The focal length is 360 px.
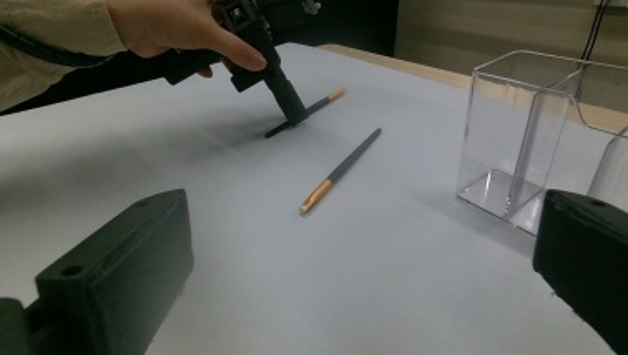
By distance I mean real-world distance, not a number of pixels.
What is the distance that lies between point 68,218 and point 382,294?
265 mm

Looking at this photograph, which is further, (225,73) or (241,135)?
(225,73)

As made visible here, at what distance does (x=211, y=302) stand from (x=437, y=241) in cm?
15.1

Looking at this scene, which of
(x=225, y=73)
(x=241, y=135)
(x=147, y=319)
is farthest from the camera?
(x=225, y=73)

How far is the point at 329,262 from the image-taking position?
0.774 ft

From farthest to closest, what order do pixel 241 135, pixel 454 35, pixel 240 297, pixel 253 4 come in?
1. pixel 454 35
2. pixel 241 135
3. pixel 253 4
4. pixel 240 297

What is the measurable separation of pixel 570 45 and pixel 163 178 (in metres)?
1.467

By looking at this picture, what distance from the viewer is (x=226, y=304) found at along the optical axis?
0.218 m

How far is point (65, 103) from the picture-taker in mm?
548

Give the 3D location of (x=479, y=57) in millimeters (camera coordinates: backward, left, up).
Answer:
(-1533, -718, 523)

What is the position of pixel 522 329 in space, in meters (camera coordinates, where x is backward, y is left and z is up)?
(-0.184, -0.109, -0.080)

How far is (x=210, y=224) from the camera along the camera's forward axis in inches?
11.08

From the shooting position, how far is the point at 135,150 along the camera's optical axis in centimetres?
39.8

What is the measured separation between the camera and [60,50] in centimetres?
30.0

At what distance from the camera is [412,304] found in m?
0.203

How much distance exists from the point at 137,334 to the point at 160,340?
15.8cm

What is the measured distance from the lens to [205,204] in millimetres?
302

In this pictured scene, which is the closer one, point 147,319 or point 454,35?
point 147,319

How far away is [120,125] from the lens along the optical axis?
0.460 meters

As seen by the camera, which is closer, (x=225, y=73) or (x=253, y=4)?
(x=253, y=4)

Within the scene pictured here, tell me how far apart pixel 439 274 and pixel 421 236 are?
34 millimetres

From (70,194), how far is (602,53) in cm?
154.2

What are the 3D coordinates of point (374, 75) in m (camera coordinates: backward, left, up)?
(-0.528, -0.090, 0.150)
